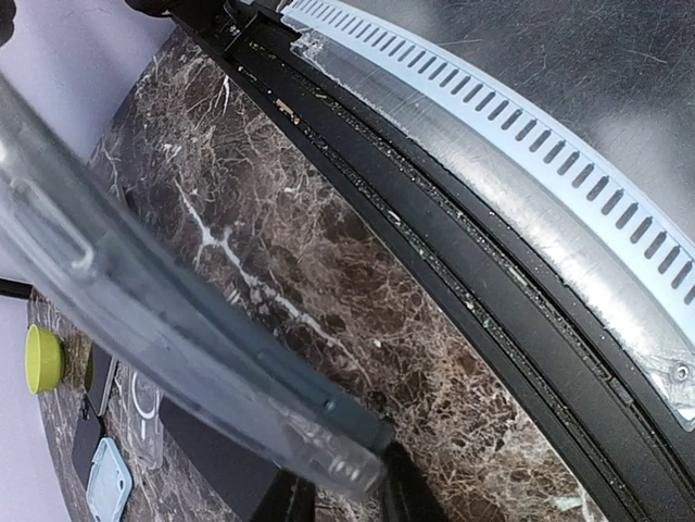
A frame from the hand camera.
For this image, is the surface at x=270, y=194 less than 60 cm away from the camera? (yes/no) yes
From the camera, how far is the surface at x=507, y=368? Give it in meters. about 0.176 m
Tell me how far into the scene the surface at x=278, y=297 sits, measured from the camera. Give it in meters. about 0.261 m
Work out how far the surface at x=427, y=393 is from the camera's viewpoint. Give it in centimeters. about 19.5 cm
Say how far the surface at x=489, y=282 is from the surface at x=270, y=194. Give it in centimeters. about 17.6 cm
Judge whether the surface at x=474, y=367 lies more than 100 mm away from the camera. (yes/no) yes
